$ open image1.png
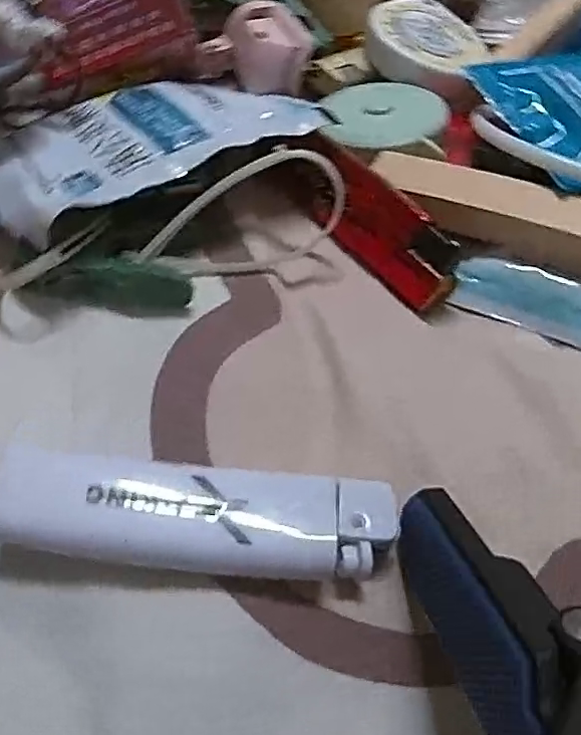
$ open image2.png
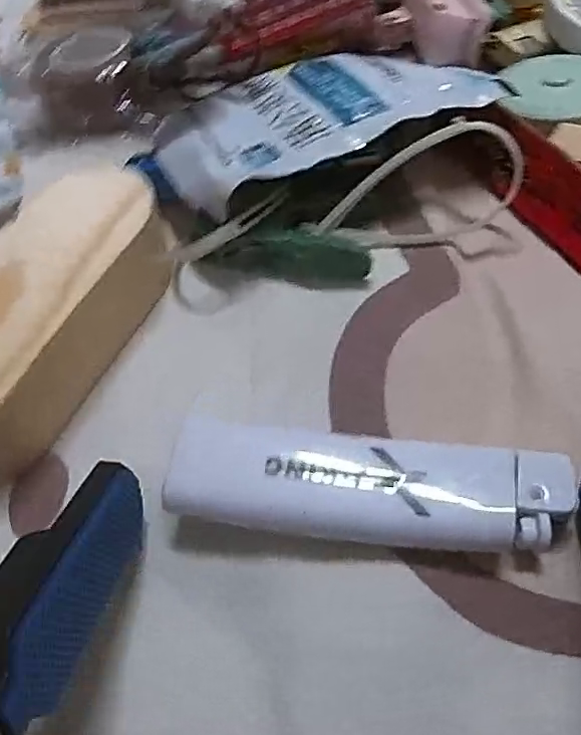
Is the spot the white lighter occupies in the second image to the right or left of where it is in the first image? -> right
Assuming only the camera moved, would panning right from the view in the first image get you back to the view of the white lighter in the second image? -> no
